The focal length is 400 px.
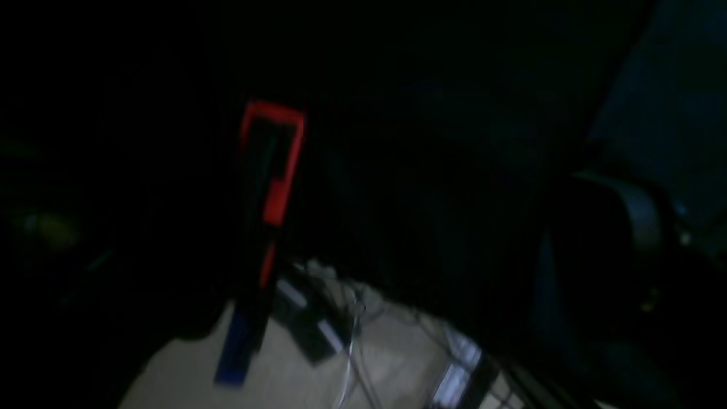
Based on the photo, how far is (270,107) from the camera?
0.197 metres

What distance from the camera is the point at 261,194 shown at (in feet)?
0.628

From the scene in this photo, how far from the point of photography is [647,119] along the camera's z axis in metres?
0.210

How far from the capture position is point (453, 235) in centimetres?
20.7

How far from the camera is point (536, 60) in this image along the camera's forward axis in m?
0.209

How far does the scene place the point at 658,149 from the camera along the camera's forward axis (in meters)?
0.210

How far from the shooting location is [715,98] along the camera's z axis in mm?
211

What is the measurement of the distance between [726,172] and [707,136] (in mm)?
24

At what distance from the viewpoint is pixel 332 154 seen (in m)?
0.205

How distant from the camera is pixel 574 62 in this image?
21.0 centimetres

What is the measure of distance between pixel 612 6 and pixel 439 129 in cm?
12.2

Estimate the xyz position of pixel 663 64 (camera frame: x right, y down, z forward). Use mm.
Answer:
(171, -80, 211)

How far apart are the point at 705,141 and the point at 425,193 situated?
0.553ft

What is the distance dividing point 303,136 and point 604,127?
164 mm

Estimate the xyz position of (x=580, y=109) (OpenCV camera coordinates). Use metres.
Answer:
(0.120, -0.053, 0.209)

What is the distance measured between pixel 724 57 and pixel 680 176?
0.075 m

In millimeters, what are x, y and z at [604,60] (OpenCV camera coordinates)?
(134, -81, 210)

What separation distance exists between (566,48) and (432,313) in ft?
0.533
